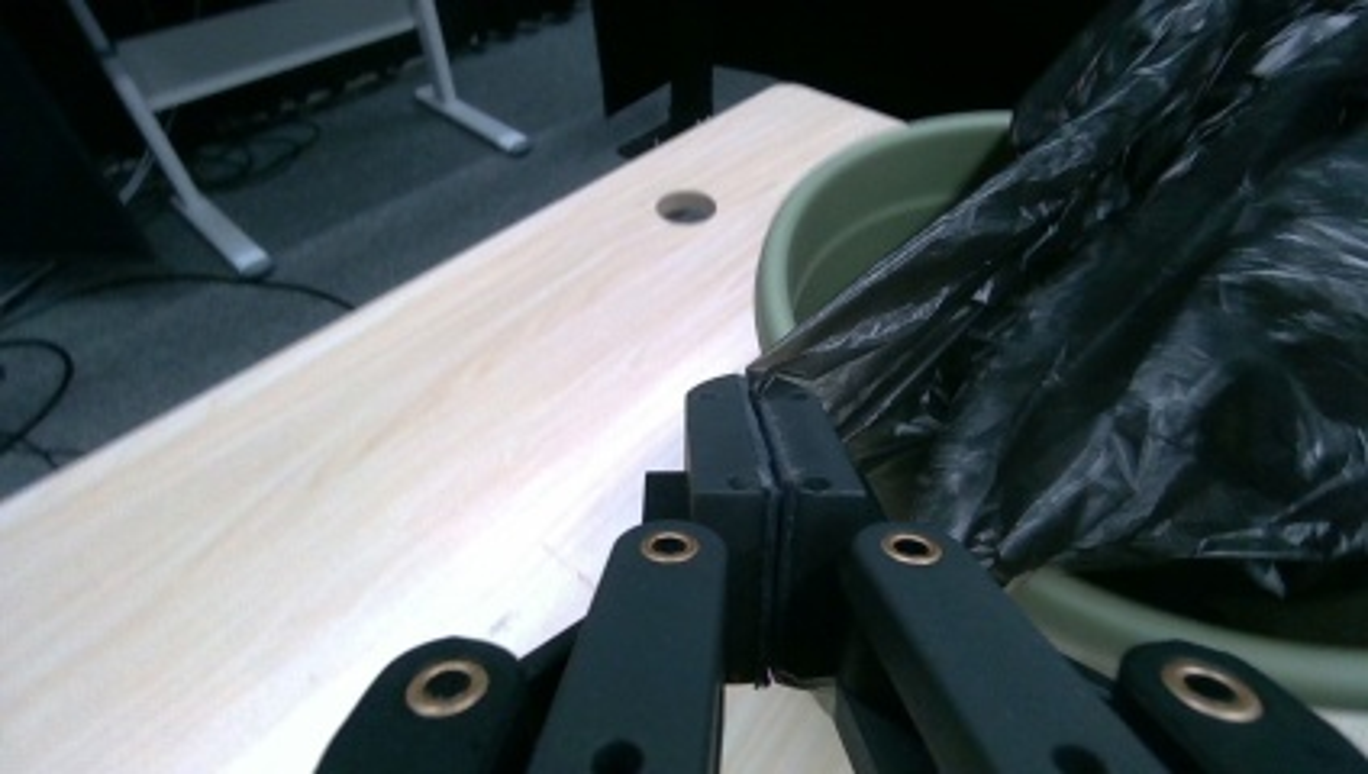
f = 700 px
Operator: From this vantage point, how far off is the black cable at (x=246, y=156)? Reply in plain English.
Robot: 1912 millimetres from the camera.
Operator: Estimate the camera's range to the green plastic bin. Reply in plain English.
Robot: Estimated at 262 millimetres.
